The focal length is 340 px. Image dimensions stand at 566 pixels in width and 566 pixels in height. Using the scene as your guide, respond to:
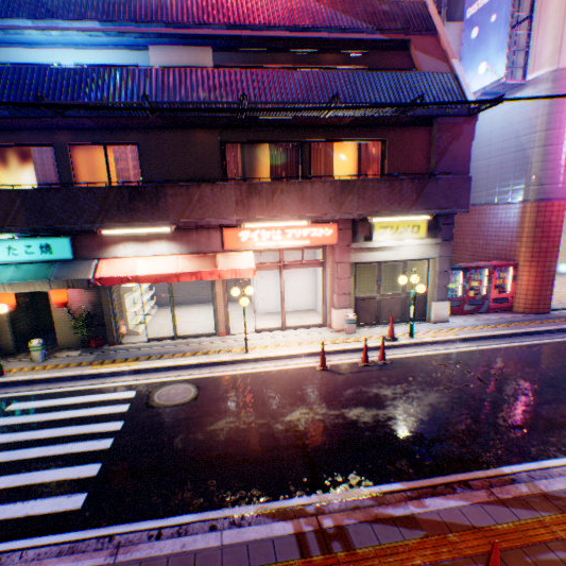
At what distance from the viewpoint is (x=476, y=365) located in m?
10.2

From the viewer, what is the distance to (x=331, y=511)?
508 cm

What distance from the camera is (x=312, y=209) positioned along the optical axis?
11161 mm

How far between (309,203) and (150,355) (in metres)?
7.27

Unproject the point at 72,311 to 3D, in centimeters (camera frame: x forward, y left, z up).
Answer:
(1188, 763, -106)

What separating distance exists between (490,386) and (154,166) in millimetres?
11862

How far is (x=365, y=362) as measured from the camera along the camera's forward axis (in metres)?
10.4

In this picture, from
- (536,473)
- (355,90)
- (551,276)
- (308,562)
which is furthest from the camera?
(551,276)

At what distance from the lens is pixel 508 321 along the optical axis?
1375 centimetres

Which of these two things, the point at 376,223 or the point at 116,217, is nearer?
the point at 116,217

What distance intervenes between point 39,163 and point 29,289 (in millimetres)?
4133

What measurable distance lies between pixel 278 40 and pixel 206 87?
3638 millimetres

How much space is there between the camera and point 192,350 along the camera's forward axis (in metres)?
11.4

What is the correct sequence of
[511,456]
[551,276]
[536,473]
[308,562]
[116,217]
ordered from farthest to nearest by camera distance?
1. [551,276]
2. [116,217]
3. [511,456]
4. [536,473]
5. [308,562]

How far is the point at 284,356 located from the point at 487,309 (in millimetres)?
9543

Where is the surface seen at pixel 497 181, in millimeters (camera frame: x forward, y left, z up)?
(15560, -9267, 4363)

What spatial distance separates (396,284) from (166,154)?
11340 millimetres

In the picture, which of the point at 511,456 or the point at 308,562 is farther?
the point at 511,456

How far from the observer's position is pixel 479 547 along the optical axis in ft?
14.1

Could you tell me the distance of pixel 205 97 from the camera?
34.1ft

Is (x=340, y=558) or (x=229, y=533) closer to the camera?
(x=340, y=558)

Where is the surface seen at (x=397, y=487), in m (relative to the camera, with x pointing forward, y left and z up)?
(5.56, -1.90, -3.43)

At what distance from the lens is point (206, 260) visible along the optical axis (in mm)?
11618
